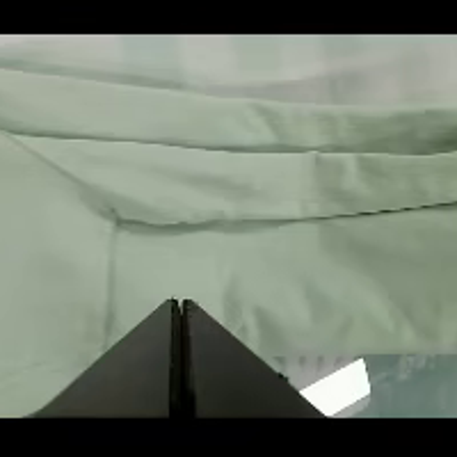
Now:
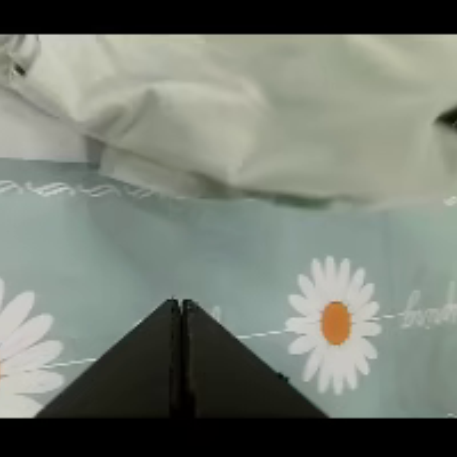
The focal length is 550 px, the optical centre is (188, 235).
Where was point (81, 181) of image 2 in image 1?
out of view
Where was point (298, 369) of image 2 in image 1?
out of view
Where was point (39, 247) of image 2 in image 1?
out of view
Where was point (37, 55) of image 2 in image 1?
out of view
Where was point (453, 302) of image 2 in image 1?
out of view
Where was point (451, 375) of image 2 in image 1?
out of view
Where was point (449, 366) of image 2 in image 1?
out of view
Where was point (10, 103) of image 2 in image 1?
out of view
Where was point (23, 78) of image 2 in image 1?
out of view
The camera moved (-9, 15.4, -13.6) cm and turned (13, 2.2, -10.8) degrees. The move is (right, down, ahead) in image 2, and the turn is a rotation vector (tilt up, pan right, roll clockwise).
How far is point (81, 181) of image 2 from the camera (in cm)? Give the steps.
Same point in image 1: out of view, so can't triangulate
Depth: about 37.2 cm
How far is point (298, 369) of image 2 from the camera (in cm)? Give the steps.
Same point in image 1: out of view, so can't triangulate
Depth: about 46.1 cm
